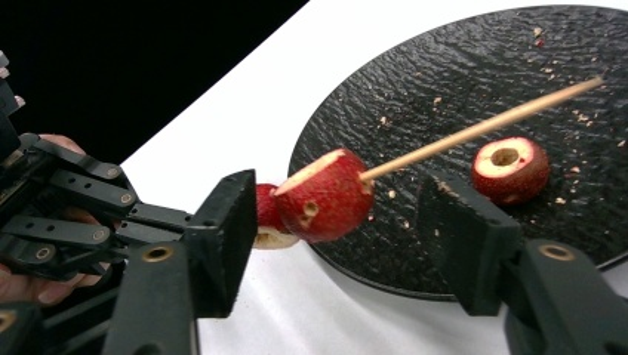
At which pixel can you see a black plate, and how far away, in cm?
Answer:
[473, 67], 22cm
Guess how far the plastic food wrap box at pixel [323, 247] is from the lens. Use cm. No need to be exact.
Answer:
No plastic food wrap box in view, so I can't say.
